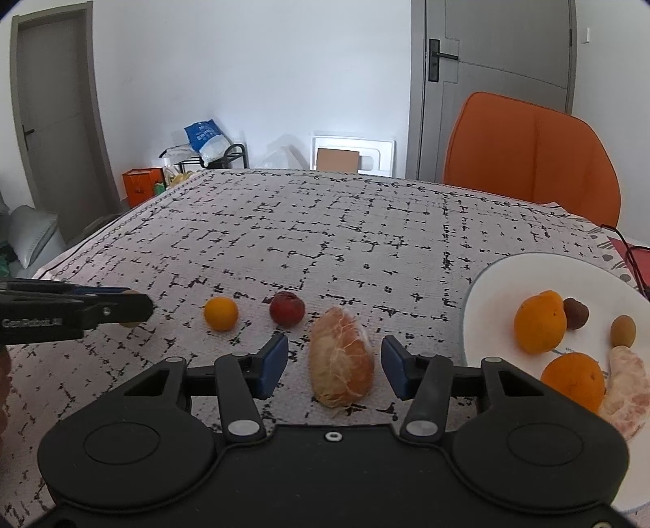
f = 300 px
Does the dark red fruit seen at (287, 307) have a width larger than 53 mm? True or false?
false
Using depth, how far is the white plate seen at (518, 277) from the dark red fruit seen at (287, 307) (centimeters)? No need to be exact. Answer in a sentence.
The white plate seen at (518, 277) and the dark red fruit seen at (287, 307) are 17 cm apart.
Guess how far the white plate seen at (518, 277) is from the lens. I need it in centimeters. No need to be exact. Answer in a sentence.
From the viewpoint of this photo, the white plate seen at (518, 277) is 20 cm away.
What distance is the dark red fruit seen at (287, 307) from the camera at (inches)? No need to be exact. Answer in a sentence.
Along the camera's viewing axis, the dark red fruit seen at (287, 307) is 8 in out.
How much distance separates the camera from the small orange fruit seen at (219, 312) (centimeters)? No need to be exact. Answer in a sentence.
Along the camera's viewing axis, the small orange fruit seen at (219, 312) is 20 cm out.
